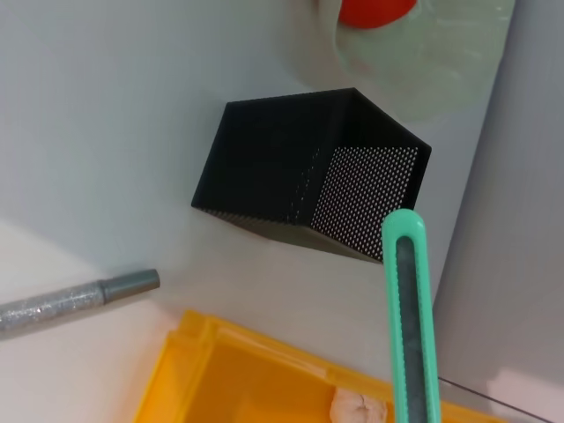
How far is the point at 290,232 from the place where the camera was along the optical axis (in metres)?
0.284

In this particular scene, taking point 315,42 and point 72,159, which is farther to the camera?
point 315,42

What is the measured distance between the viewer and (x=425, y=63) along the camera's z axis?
42.7 cm

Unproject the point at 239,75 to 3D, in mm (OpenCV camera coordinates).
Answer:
(-31, -88, 342)

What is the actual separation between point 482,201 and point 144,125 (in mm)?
345

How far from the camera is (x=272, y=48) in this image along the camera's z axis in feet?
1.173

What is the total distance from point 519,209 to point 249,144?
0.986ft

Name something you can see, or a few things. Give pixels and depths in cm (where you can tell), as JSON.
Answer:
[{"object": "paper ball", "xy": [357, 408], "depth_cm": 40.0}, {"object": "knife", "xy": [407, 327]}]

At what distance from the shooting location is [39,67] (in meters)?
0.267

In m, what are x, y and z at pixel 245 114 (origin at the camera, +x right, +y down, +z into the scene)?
(-0.025, -0.059, 0.316)

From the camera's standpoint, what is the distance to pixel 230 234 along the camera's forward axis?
1.141 ft

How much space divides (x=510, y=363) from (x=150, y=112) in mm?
355

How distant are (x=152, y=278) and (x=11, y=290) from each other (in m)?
0.070

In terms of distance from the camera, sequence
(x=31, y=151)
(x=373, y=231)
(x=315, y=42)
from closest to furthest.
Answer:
(x=31, y=151)
(x=373, y=231)
(x=315, y=42)

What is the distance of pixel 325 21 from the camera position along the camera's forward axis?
1.135 ft

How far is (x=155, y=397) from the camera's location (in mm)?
284

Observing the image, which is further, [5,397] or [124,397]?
[124,397]

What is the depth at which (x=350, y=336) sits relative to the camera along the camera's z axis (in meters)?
0.429
